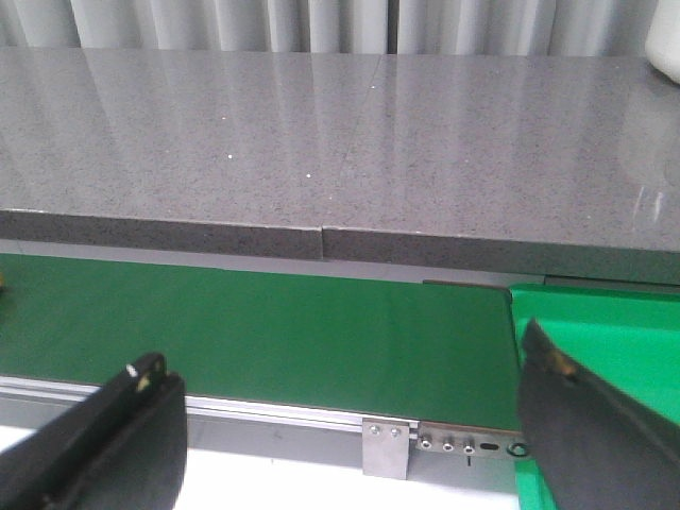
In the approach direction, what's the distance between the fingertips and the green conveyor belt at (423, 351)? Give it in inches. 10.4 inches or so.
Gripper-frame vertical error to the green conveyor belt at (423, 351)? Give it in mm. Shift 157 millimeters down.
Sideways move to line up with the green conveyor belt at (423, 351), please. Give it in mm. Close to 64 millimeters to the right.
